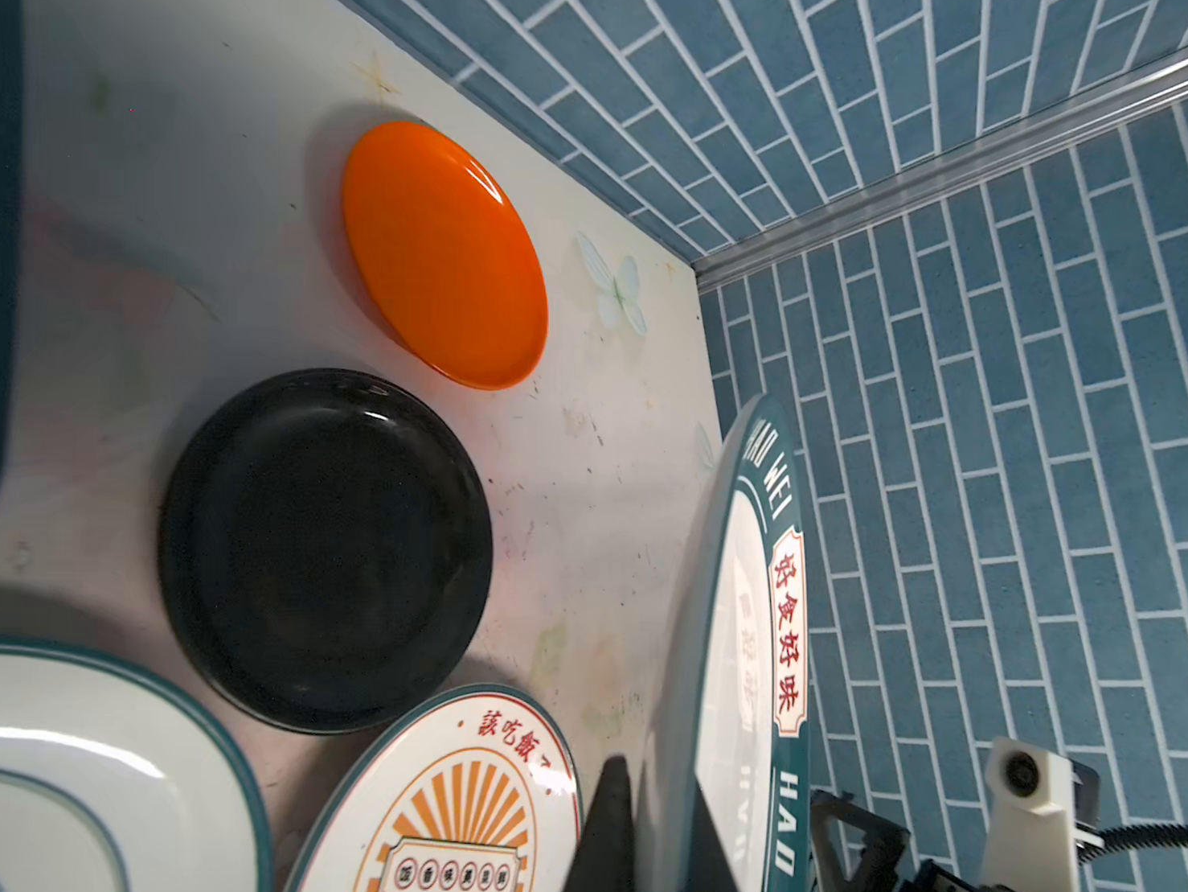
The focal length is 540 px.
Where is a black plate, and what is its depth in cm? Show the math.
Location: (328, 547)
Edges: (157, 552), (492, 552)
Apparent size = 492 - 157 = 335 px
Real size ~ 14.5 cm
Distance from the camera = focal length * real size / apparent size = 540 * 14.5 / 335 = 23.4 cm
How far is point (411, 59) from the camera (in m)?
0.351
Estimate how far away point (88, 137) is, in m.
0.203
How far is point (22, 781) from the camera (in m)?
0.159
